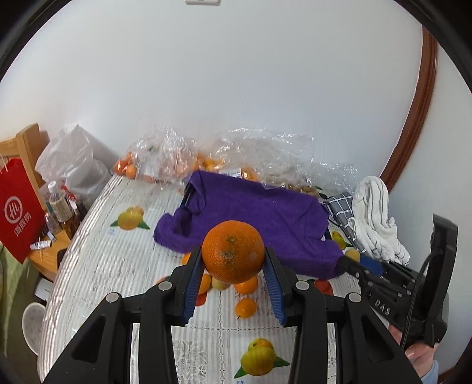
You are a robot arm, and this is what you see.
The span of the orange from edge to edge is 39 millimetres.
